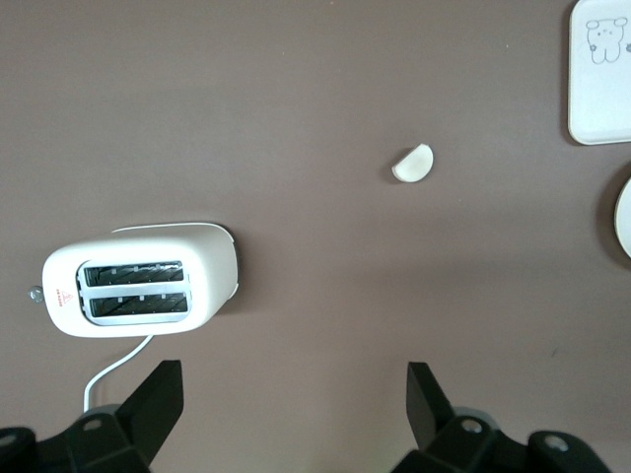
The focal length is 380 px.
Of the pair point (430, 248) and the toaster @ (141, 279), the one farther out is point (430, 248).
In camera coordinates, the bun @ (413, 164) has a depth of 582 mm.
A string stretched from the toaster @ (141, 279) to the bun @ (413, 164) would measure 426 mm.
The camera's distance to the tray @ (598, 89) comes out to 584 mm.
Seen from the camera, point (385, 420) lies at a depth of 680 mm.
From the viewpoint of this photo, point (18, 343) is 671 mm away.
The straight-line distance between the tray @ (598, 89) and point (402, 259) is 398 mm.
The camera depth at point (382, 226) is 629 mm.
